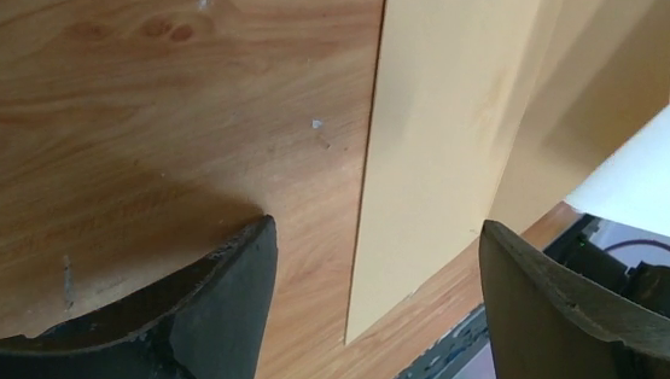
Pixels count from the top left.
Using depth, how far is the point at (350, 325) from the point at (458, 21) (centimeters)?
Around 15 centimeters

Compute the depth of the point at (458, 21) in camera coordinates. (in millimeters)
Around 163 millimeters

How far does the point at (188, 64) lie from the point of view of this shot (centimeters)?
Around 11 centimeters

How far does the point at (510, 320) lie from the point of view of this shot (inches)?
Around 5 inches

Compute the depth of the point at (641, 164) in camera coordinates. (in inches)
Around 8 inches

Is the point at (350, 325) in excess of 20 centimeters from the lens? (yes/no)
Yes

